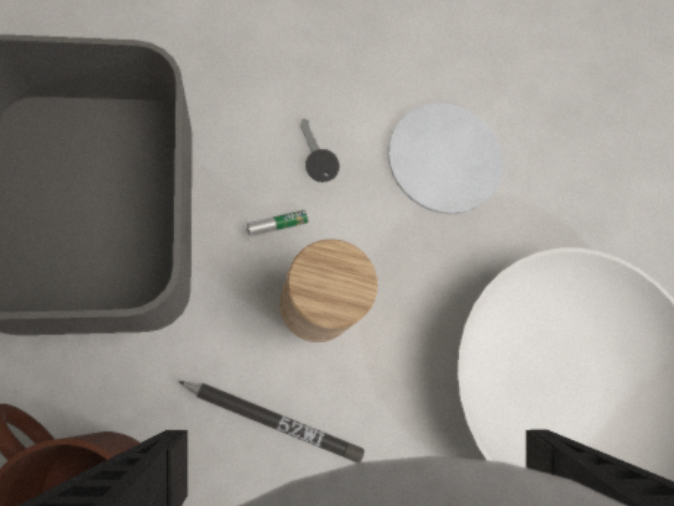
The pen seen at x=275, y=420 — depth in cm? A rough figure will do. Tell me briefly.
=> About 39 centimetres from the camera.
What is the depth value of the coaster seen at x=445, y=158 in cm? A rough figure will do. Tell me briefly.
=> 46 centimetres, roughly.
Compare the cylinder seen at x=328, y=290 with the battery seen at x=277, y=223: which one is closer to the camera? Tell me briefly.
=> Closer: the cylinder
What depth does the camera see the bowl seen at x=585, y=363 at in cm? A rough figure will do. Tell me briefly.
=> The bowl seen at x=585, y=363 sits about 44 centimetres away.
